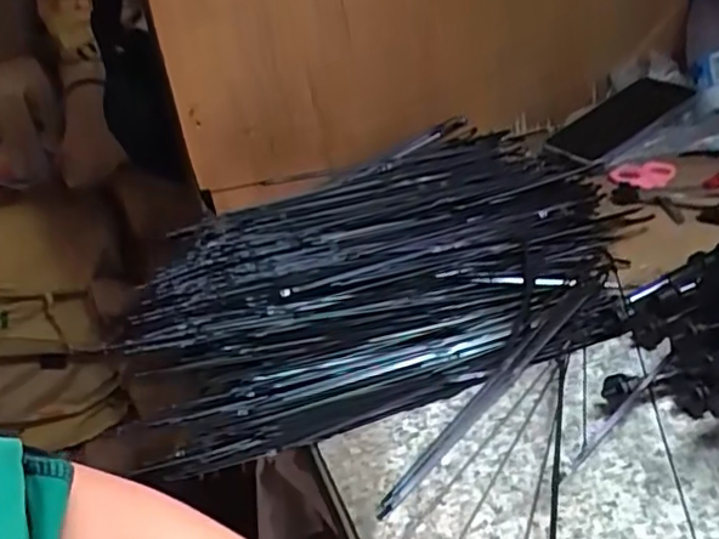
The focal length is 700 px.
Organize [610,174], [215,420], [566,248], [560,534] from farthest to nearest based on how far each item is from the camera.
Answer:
1. [610,174]
2. [566,248]
3. [215,420]
4. [560,534]

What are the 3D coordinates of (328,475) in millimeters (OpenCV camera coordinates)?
(-18, 118, 398)

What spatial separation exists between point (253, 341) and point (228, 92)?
963mm

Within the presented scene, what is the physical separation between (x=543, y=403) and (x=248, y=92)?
979mm

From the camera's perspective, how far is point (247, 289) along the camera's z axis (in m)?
0.525

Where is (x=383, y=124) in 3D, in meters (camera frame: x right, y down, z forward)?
(0.040, -0.243, 1.194)

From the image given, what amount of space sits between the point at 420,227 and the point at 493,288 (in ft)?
0.286

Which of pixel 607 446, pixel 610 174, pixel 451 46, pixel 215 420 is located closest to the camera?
pixel 607 446

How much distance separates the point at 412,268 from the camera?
0.527 m

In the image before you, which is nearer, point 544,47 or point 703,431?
point 703,431

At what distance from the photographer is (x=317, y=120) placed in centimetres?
124.1

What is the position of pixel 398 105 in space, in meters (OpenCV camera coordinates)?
(0.062, -0.256, 1.110)

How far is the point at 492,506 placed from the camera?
14.21 inches

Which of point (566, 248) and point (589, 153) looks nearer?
point (566, 248)

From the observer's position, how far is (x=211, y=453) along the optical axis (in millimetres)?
421

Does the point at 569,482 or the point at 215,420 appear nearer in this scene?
the point at 569,482

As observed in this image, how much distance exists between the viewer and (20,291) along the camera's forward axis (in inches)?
44.82

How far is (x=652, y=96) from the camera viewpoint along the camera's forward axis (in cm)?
75.4

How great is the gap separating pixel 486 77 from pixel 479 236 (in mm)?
555

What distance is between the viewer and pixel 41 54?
1131 mm

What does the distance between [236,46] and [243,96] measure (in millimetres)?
231

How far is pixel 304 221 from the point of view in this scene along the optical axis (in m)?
0.578

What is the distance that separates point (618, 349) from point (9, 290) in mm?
1005
